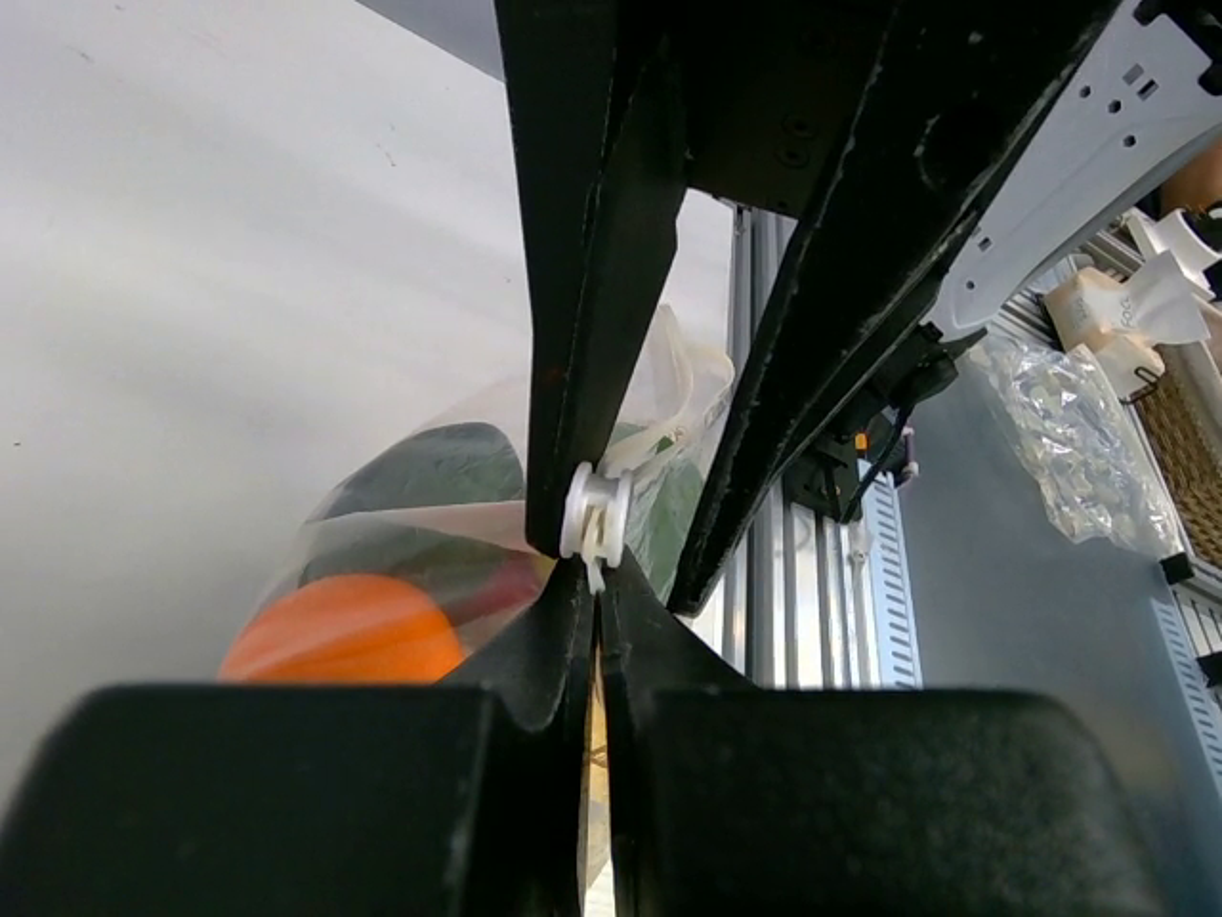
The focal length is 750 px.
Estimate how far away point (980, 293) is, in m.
0.447
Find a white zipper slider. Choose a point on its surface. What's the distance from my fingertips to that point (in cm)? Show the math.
Where the fingertips would meet: pixel (604, 562), depth ≈ 14.9 cm
White zipper slider: pixel (598, 512), depth ≈ 12.4 cm
Forward = object depth - fingertip depth = 12.4 - 14.9 = -2.5 cm
Right of the fingertips ≈ -0.1 cm
Down from the fingertips ≈ -1.1 cm
Straight-line distance = √(forward² + right² + down²) = √((-2.5)² + (-0.1)² + (-1.1)²) = 2.7 cm
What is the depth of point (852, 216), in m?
0.091
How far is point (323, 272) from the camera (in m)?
0.460
